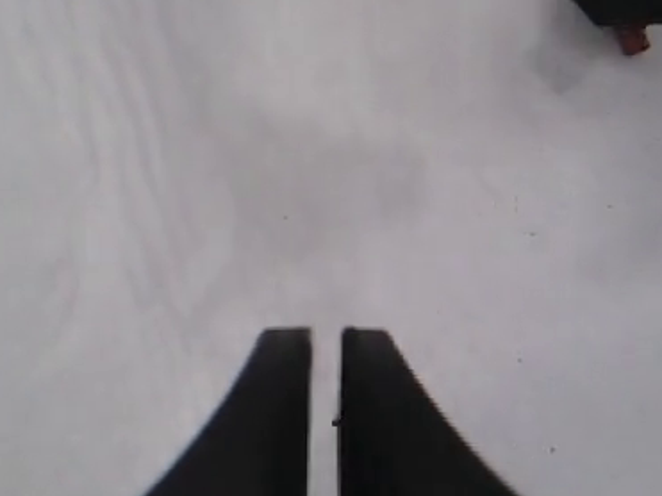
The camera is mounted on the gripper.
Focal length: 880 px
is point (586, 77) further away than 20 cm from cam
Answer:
Yes.
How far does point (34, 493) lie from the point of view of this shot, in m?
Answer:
Approximately 0.253 m.
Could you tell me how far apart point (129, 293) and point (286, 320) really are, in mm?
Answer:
Approximately 49 mm.
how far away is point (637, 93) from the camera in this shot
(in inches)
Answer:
Approximately 13.2 in.
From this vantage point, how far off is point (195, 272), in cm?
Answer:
Approximately 27.4 cm.
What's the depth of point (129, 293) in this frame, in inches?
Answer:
Approximately 10.5 in.
